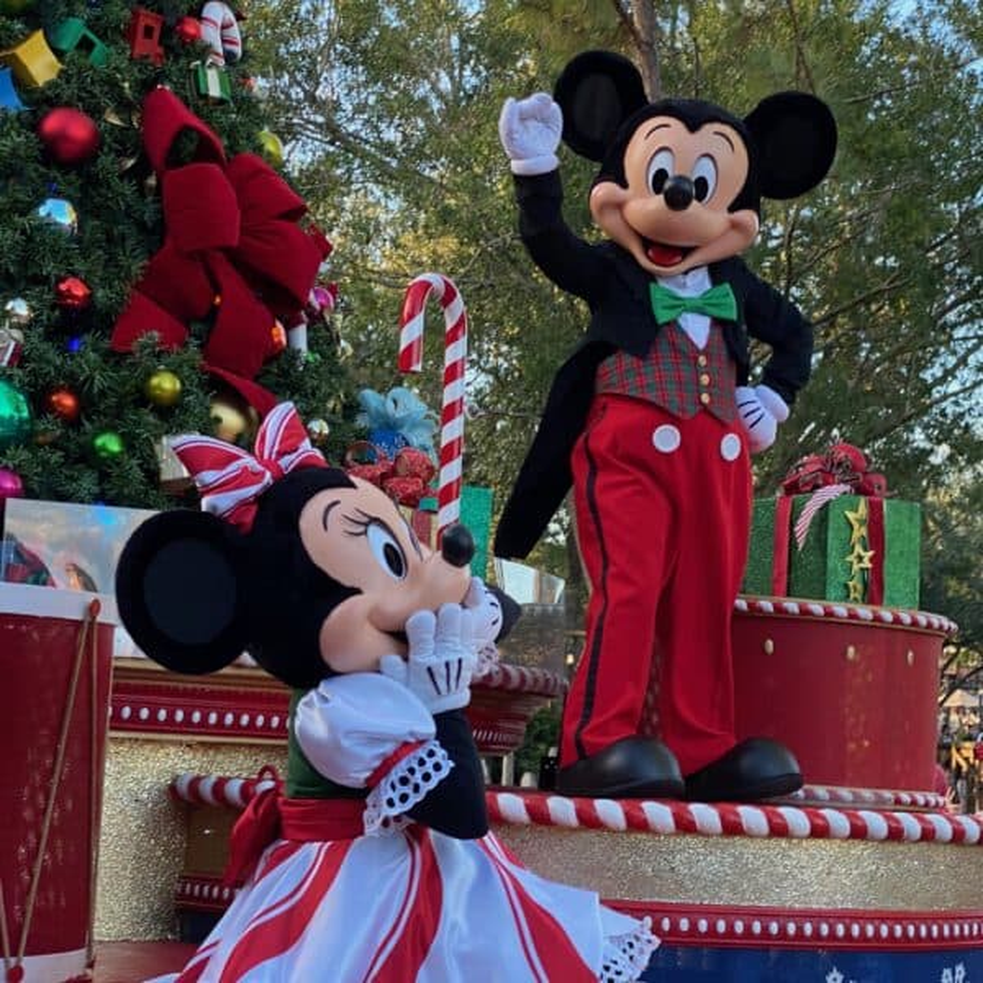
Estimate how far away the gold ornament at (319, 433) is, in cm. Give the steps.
Opposite edges: (318, 417), (318, 445)
Physical size ≈ 7.9 cm
Size in the image = 445 − 417 = 28 px
Focal length ≈ 1600 px
Distance from the camera = focal length × physical size / size in the image = 1600 × 7.9 / 28 = 451.4 cm
